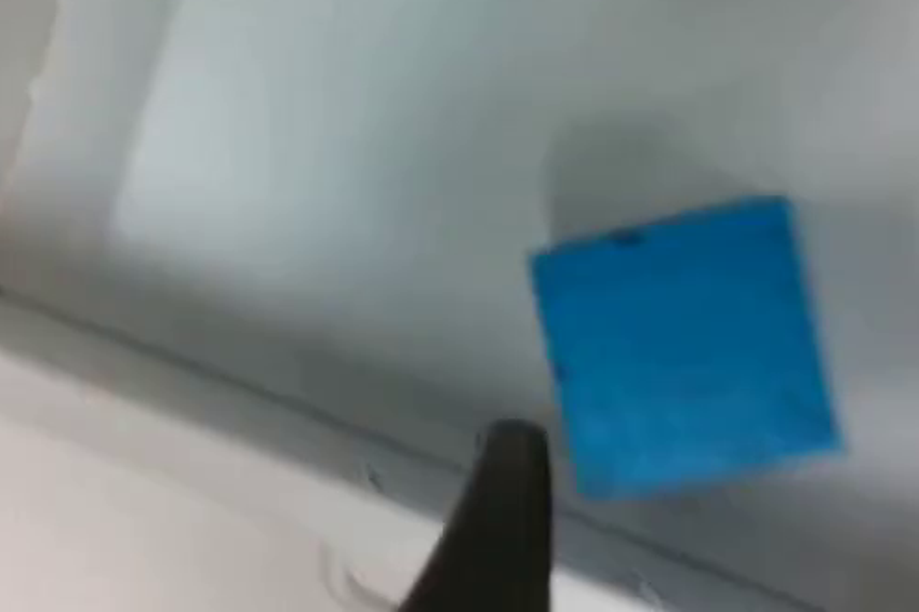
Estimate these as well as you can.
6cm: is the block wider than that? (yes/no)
no
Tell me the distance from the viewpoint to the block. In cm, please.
21.2cm
